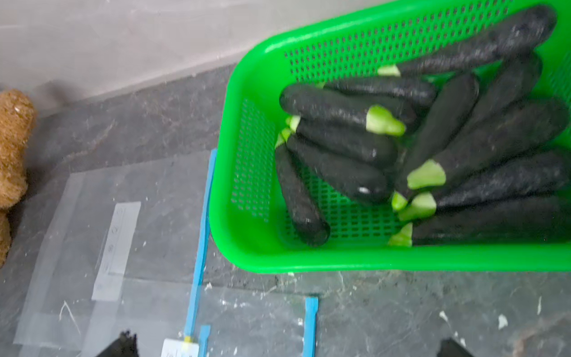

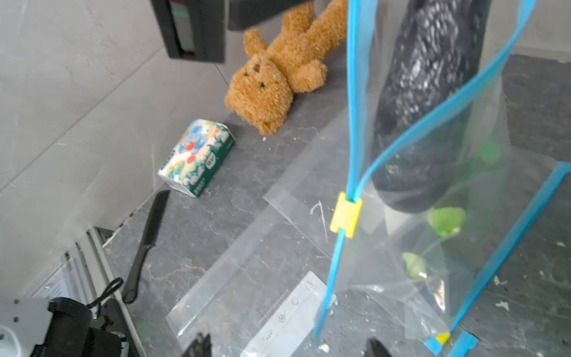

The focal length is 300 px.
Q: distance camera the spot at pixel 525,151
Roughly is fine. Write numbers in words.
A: thirty-nine centimetres
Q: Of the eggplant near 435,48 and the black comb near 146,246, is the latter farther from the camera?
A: yes
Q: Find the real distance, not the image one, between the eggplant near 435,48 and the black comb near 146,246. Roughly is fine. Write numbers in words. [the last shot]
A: fifty-eight centimetres
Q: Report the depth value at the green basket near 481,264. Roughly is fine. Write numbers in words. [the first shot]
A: twenty-one centimetres
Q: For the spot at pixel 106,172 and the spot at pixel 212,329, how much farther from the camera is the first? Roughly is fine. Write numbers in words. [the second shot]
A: twenty-two centimetres
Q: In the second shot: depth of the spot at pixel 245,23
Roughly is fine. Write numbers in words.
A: twelve centimetres
